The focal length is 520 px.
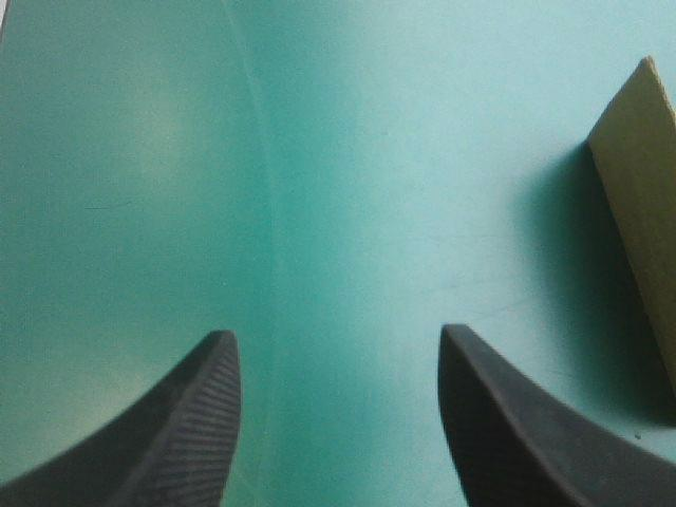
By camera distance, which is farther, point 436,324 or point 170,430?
point 436,324

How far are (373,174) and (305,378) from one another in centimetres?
12.8

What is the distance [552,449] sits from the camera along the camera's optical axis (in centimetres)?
7.0

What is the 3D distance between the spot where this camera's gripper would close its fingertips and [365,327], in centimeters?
18.4

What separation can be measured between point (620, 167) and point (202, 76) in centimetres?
26.0

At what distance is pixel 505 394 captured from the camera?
0.280 feet

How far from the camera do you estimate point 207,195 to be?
324mm

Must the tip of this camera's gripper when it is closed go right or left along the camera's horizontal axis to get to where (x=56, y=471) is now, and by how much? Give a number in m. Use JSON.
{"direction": "left", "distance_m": 0.037}

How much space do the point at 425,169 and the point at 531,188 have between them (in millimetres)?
65

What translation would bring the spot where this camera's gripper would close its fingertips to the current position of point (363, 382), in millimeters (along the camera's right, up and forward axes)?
(15, -56, 173)

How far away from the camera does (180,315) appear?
12.04 inches

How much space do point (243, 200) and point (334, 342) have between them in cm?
10.3

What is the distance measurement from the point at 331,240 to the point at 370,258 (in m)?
0.03

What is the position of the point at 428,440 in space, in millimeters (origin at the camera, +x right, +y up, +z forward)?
(51, -116, 284)

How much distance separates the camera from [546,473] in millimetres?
64

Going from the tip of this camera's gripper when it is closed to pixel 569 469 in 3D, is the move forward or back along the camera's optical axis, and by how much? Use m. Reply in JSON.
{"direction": "back", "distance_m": 0.055}

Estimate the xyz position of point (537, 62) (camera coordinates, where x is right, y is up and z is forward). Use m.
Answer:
(0.132, 0.107, 0.342)

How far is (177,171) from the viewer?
1.080ft

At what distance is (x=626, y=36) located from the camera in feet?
1.13

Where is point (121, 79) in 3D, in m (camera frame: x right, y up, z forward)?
(-0.139, 0.097, 0.347)

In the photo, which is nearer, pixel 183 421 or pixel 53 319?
pixel 183 421

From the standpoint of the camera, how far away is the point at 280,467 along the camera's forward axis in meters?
0.28

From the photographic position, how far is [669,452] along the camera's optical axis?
10.96 inches

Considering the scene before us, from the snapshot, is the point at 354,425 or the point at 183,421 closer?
the point at 183,421

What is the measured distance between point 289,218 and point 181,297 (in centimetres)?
7.9
